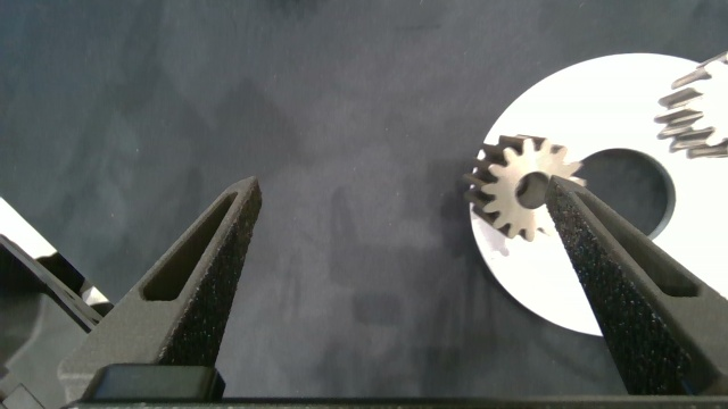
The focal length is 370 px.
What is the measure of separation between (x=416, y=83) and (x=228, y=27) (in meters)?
0.132

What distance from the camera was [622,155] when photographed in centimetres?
18.3

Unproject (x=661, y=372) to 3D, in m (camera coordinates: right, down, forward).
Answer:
(0.059, 0.034, 0.073)

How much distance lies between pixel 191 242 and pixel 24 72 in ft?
1.056

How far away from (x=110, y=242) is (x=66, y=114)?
0.105m

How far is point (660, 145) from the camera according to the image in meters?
0.170

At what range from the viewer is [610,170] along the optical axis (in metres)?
0.185

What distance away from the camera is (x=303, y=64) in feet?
0.744

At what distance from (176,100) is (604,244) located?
0.264 metres

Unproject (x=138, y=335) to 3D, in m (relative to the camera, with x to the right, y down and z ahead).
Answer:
(-0.043, 0.025, 0.069)

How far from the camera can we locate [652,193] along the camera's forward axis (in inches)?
7.12

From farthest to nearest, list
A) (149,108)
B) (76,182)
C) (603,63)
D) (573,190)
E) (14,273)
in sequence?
(14,273), (76,182), (149,108), (603,63), (573,190)

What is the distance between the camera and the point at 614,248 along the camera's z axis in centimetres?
9.0

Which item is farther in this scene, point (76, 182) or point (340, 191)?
point (76, 182)

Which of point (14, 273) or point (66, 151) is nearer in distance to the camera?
point (66, 151)

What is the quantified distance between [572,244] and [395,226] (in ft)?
0.384

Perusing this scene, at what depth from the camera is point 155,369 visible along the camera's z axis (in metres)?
0.062

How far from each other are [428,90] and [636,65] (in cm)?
9.9

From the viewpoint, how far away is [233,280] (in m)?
0.104

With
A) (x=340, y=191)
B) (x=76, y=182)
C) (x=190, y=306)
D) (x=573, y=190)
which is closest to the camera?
(x=190, y=306)

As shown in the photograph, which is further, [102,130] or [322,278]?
[102,130]

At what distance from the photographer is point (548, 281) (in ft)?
0.616

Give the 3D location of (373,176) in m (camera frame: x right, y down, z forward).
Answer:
(0.003, -0.017, 0.219)
